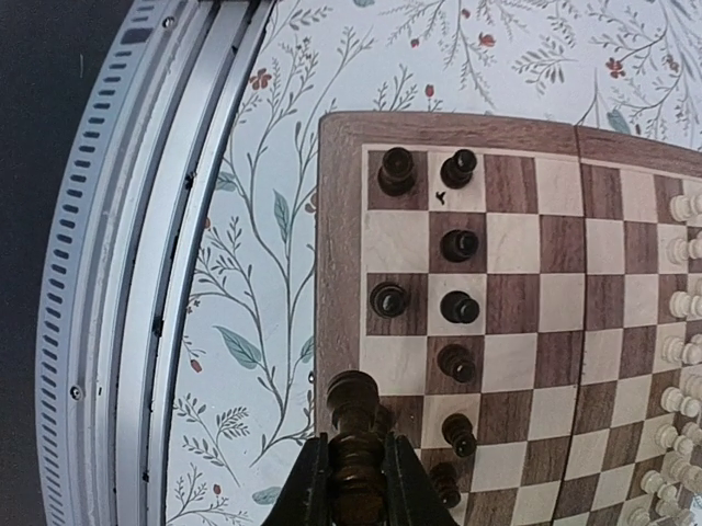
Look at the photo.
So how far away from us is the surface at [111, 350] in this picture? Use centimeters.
21.0 cm.
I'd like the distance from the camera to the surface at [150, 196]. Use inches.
8.3 in.
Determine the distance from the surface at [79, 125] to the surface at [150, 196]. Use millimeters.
97 mm.
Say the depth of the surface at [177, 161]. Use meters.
0.211 m.
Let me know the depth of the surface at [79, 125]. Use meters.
0.216 m.
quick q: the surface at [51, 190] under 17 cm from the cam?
No.
